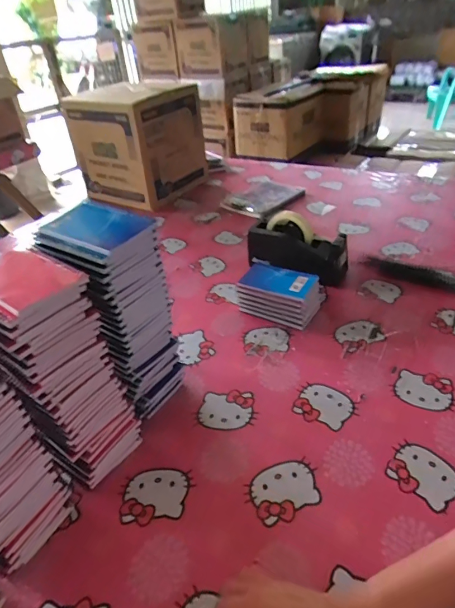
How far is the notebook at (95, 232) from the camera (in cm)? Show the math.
Edges: (35, 241), (156, 226)
True size ≈ 15.0 cm
Apparent size = √((156 − 35)² + (241 − 226)²) = 122 px
Focal length ≈ 420 px
Distance = focal length × true size ÷ apparent size = 420 × 15.0 ÷ 122 = 51.6 cm
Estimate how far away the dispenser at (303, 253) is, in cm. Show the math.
Edges: (247, 234), (348, 261)
True size ≈ 21.5 cm
Apparent size = √((348 − 247)² + (261 − 234)²) = 105 px
Distance = focal length × true size ÷ apparent size = 420 × 21.5 ÷ 105 = 86.0 cm
